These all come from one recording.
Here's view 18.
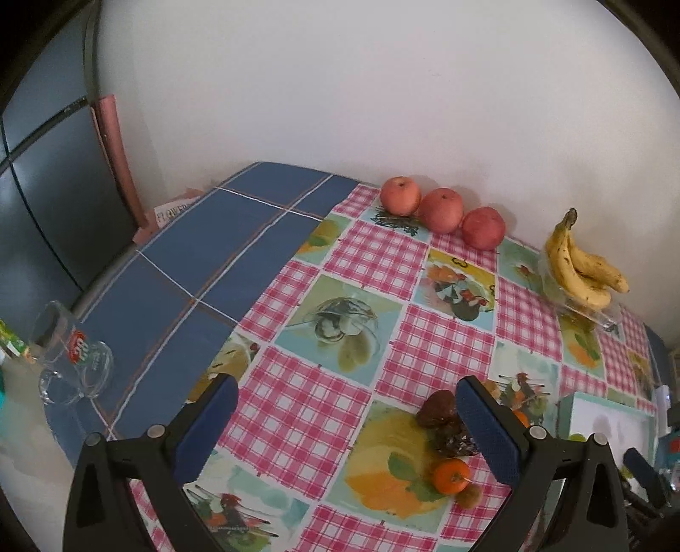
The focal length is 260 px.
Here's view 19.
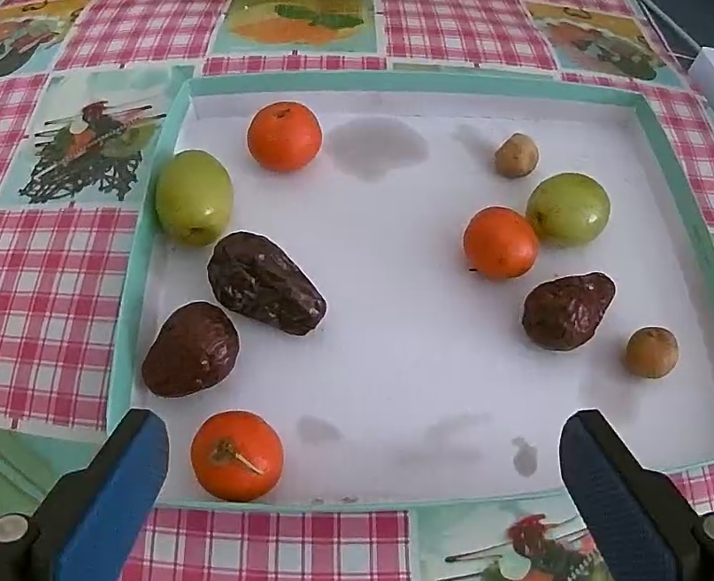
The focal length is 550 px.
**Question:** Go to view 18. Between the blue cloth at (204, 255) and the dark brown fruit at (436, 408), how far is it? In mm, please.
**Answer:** 376 millimetres

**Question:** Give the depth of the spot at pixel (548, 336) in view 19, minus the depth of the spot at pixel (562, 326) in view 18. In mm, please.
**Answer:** -77 millimetres

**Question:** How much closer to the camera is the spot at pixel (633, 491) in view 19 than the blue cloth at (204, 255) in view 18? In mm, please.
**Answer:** 284 millimetres

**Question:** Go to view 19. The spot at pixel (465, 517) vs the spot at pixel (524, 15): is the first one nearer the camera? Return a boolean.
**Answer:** true

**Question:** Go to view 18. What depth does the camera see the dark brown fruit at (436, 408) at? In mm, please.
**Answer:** 222 millimetres

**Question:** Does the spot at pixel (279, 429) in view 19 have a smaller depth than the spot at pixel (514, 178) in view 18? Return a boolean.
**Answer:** true

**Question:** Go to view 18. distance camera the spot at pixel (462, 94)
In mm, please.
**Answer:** 303 millimetres

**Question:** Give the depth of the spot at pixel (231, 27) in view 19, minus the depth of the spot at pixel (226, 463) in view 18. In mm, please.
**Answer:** 161 millimetres

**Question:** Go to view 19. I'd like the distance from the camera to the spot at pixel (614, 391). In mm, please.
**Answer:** 239 millimetres

